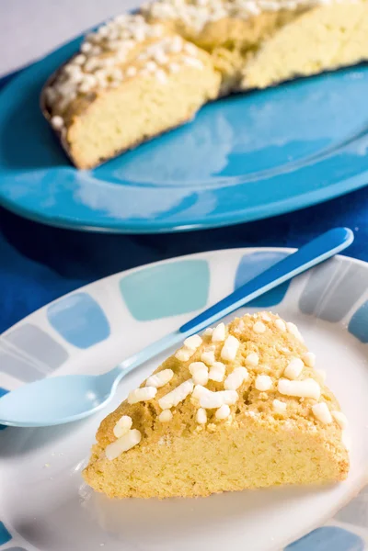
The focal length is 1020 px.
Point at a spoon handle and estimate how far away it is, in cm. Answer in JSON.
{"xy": [250, 290], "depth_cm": 40.5}
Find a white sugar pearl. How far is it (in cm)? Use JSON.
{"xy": [122, 444], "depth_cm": 34.7}
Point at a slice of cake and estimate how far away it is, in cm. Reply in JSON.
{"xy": [224, 419], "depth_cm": 34.2}
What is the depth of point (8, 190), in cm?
51.1
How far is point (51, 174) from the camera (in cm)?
52.7
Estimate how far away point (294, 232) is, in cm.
47.4
